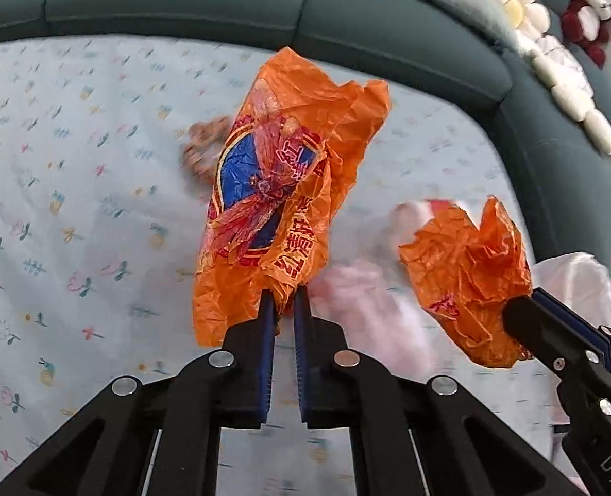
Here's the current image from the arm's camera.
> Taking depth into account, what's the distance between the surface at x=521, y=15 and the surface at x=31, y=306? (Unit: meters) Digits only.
1.754
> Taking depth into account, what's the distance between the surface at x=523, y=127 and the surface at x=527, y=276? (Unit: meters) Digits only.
0.888
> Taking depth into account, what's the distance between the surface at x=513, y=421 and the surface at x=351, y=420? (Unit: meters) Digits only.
0.296
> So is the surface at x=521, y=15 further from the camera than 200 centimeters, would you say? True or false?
false
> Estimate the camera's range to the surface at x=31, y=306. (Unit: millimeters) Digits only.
164
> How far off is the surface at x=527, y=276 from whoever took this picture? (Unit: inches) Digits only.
4.6
